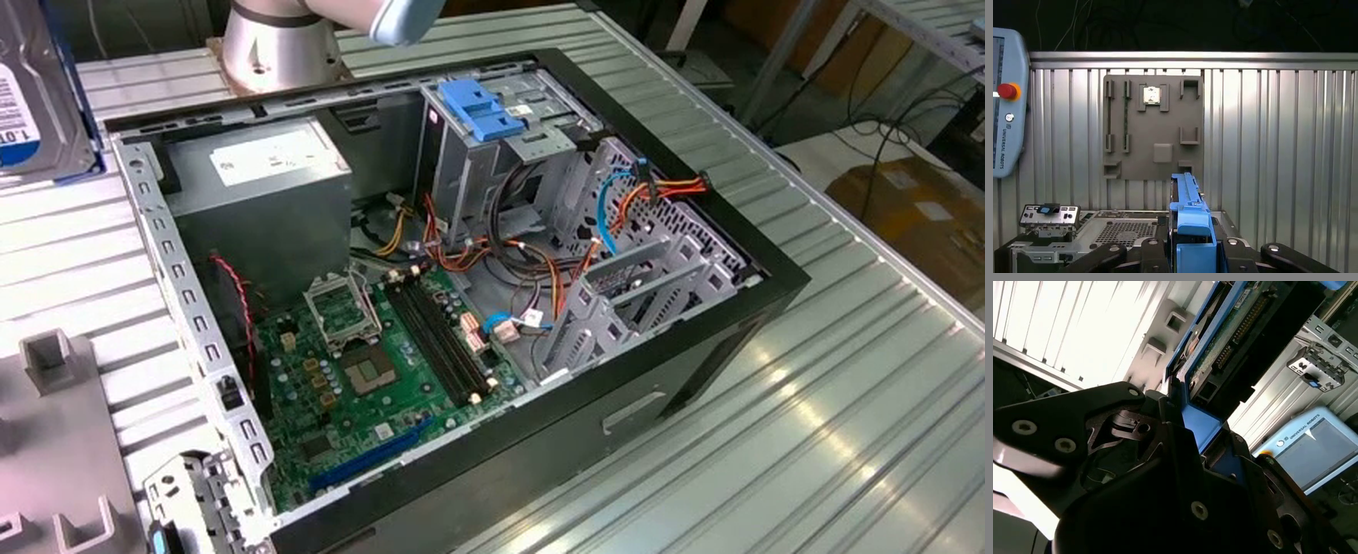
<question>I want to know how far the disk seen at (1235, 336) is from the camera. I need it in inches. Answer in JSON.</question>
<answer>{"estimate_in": 4.7}</answer>
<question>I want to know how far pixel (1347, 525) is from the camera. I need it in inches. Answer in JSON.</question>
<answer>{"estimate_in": 79.0}</answer>
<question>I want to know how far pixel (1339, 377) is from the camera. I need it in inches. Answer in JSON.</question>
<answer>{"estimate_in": 13.9}</answer>
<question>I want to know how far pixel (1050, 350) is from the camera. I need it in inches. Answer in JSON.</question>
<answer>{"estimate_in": 17.9}</answer>
